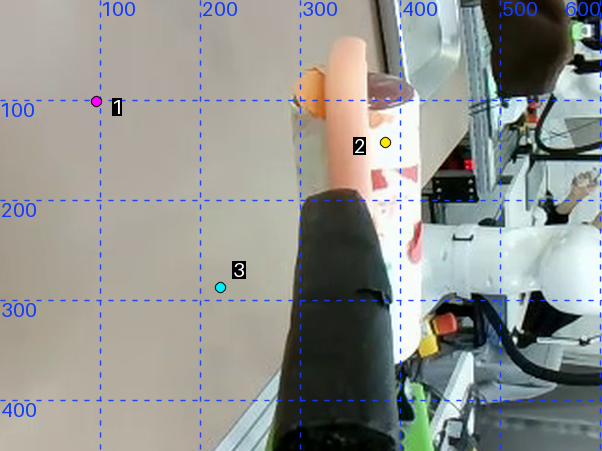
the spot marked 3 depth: 47.9 cm
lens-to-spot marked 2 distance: 21.1 cm
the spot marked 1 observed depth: 36.1 cm
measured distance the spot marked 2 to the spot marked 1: 21.0 cm
